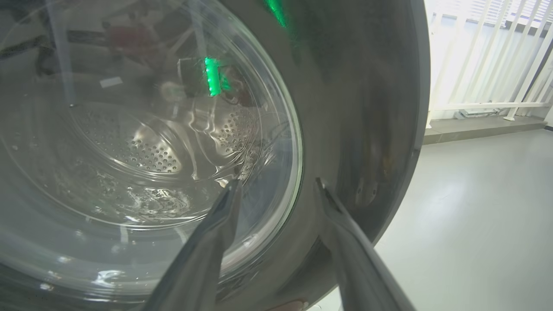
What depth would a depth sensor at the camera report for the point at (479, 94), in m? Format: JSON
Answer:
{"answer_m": 1.35}
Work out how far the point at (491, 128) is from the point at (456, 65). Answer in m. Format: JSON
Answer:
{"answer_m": 0.57}
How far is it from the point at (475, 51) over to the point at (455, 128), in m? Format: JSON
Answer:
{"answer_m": 0.47}
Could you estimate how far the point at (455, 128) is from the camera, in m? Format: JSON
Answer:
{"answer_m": 1.35}
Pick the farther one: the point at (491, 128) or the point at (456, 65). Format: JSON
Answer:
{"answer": "point at (491, 128)"}
